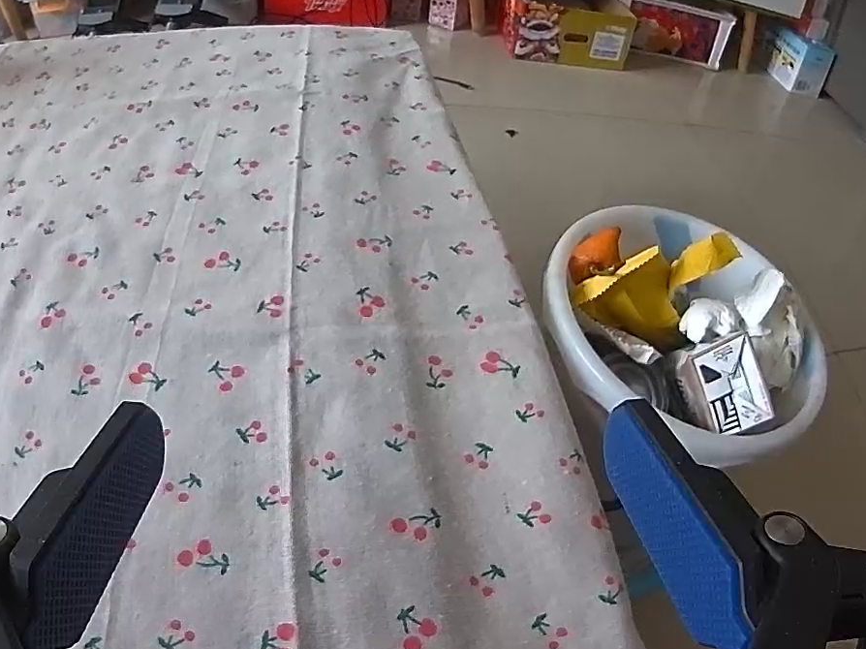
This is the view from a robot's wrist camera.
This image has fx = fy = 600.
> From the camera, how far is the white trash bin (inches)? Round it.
Approx. 11 inches.
